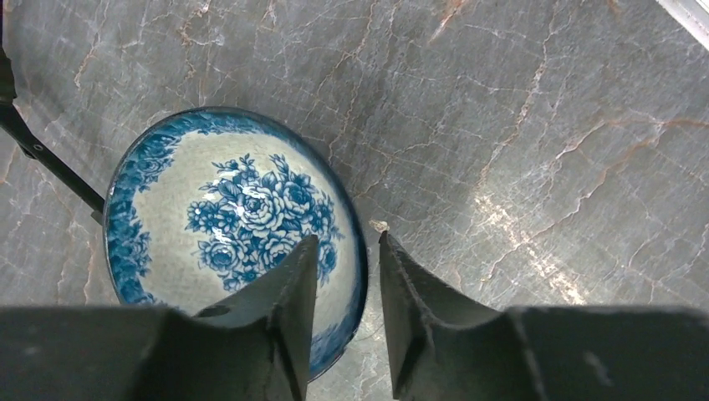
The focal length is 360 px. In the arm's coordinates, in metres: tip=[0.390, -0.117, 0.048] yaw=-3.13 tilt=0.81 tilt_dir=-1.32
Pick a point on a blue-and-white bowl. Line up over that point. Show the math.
Blue-and-white bowl: at (242, 209)
Going straight down, the gripper lands at: (349, 242)
Gap right in the picture ~ -0.047 m
Gap up in the picture ~ 0.013 m
Picture right, in the arm's axes = (cos(yaw), sin(yaw)) = (cos(-3.13), sin(-3.13)) = (-1.000, -0.012)
Picture up, in the arm's axes = (-sin(yaw), cos(yaw)) = (0.012, -1.000)
Move = gap right * picture right + gap up * picture up = -0.047 * (-1.000, -0.012) + 0.013 * (0.012, -1.000) = (0.047, -0.012) m
Goal = tip + move = (0.390, -0.117) + (0.047, -0.012) = (0.437, -0.129) m
Length of the move = sqrt(0.047**2 + (-0.012)**2) = 0.049 m
Already lined up (within 0.02 m)? 0.049 >= 0.02, so no
